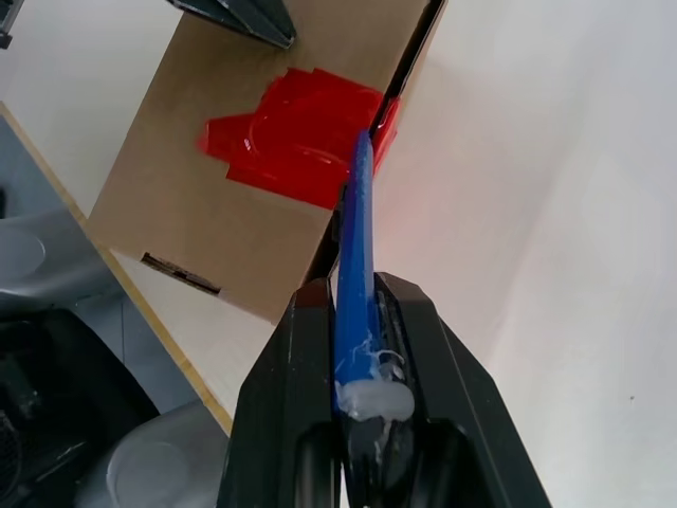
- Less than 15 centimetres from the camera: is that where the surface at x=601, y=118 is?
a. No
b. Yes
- a
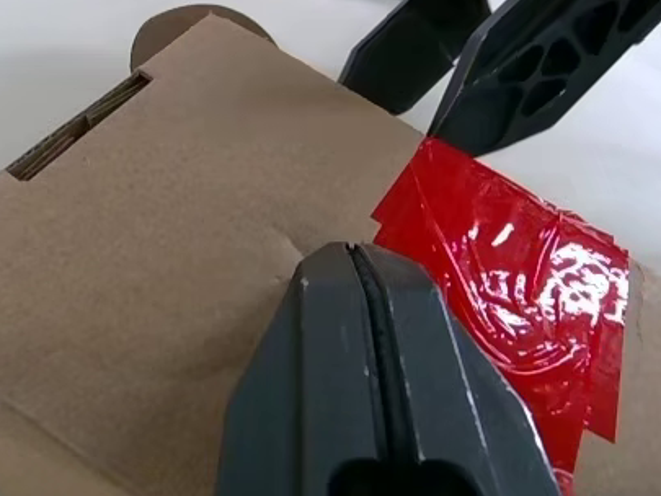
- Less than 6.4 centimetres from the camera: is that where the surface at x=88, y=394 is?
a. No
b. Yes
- a
